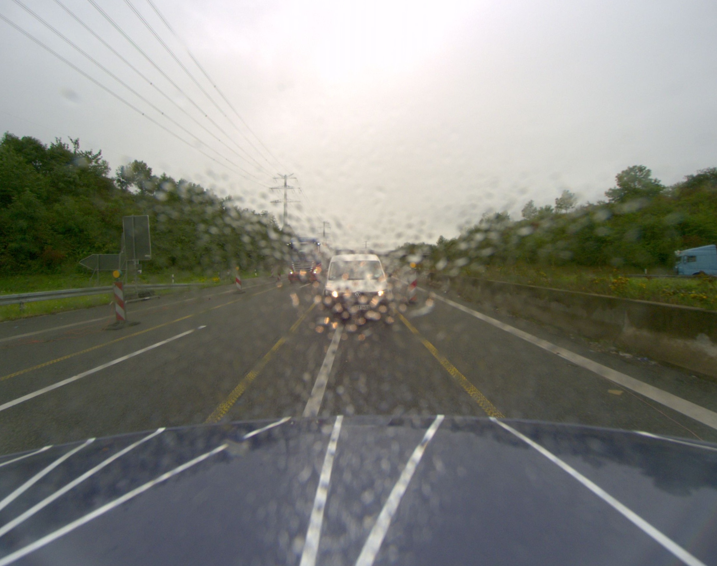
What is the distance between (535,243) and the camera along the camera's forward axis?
56.9 meters

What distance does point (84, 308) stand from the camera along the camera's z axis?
11218mm

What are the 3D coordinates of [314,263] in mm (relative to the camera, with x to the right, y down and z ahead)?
(-3577, -1518, 22881)

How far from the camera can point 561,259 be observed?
52.1 m

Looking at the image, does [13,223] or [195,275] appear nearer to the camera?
[13,223]

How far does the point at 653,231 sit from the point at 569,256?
10094mm

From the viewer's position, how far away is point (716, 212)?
45.3m

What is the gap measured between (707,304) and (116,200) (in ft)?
138

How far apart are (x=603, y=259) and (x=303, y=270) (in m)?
47.6

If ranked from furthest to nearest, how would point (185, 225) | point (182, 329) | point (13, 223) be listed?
point (185, 225) > point (13, 223) > point (182, 329)

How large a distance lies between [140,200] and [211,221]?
10934 millimetres

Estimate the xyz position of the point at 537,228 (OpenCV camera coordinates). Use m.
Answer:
(38.45, -12.05, 66.61)

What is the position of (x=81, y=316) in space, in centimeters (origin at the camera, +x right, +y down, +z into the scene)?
(-993, 119, 1009)

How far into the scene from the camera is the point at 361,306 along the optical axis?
7015 millimetres

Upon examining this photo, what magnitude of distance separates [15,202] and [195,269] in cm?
1622

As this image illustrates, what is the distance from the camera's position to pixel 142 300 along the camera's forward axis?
523 inches

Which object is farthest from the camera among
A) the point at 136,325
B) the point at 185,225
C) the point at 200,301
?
the point at 185,225

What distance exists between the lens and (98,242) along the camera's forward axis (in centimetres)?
2671

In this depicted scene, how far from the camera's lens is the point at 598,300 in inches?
265

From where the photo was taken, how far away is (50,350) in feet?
19.3

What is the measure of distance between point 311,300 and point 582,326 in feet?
30.7

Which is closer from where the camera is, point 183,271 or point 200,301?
point 200,301
